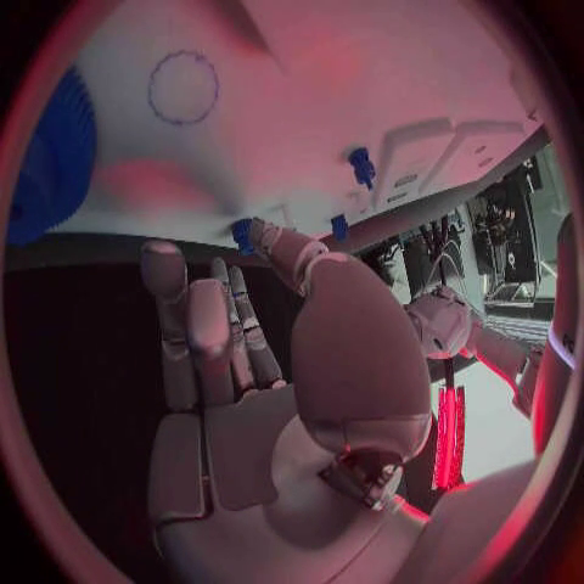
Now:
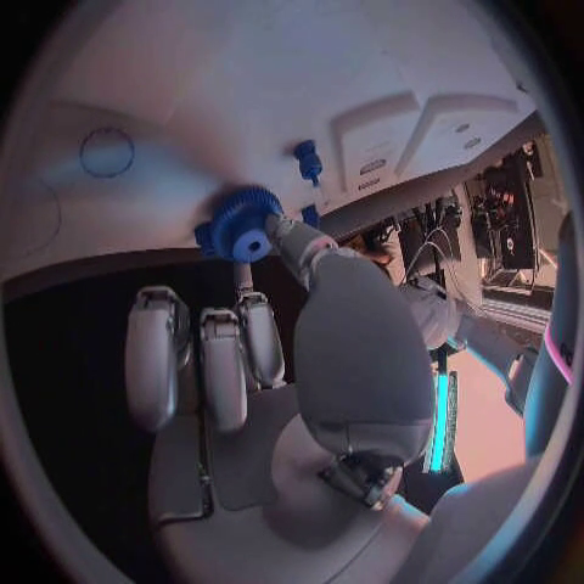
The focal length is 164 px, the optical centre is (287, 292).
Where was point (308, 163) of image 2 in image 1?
[364, 168]
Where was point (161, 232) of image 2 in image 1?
[201, 222]
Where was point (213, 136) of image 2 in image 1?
[294, 123]
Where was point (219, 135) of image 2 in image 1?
[300, 123]
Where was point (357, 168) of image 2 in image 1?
[394, 180]
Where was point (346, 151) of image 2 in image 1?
[391, 163]
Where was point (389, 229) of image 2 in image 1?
[395, 247]
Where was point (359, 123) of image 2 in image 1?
[407, 139]
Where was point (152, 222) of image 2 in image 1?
[198, 206]
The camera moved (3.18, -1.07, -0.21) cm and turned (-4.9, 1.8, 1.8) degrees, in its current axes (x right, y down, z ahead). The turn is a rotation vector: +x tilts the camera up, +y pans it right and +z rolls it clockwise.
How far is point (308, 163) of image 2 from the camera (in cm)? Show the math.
Same point in image 1: (364, 168)
Lens distortion: too large to triangulate
Estimated depth ~ 8.7 cm
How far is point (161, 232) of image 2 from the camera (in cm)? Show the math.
Same point in image 1: (201, 222)
Lens distortion: too large to triangulate
Estimated depth ~ 10.5 cm
